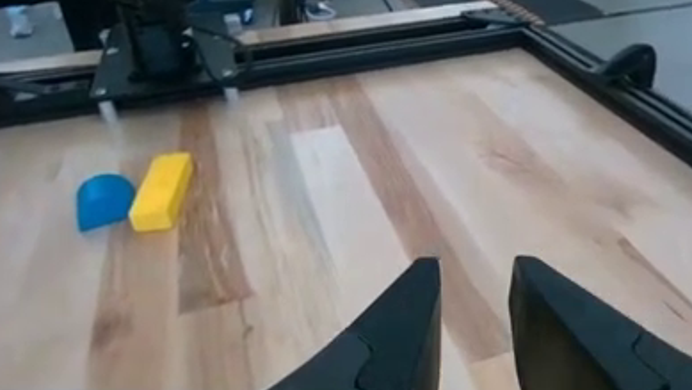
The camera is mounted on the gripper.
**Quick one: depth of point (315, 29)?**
It's about 0.720 m away.

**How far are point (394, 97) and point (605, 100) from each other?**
Around 0.191 m, point to point.

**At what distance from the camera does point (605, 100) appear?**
Looks like 0.489 m.

